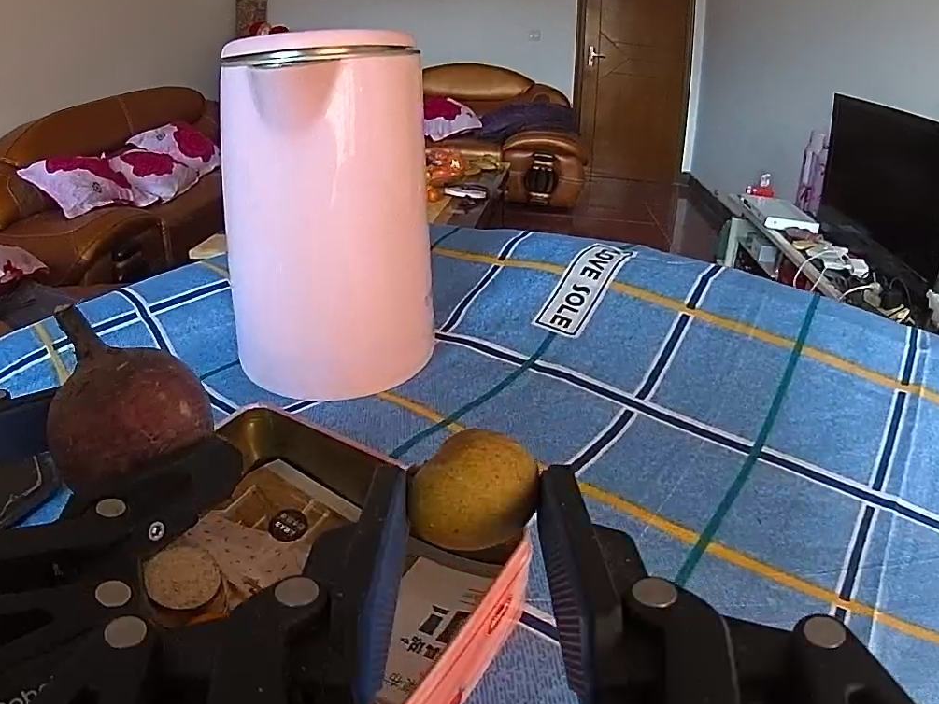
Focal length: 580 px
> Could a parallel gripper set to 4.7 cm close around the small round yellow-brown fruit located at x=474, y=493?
yep
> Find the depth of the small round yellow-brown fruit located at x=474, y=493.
~10.5 cm
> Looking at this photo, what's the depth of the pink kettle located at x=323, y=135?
~28.1 cm
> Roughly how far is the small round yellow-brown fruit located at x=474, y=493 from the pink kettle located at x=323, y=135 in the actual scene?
~23.4 cm
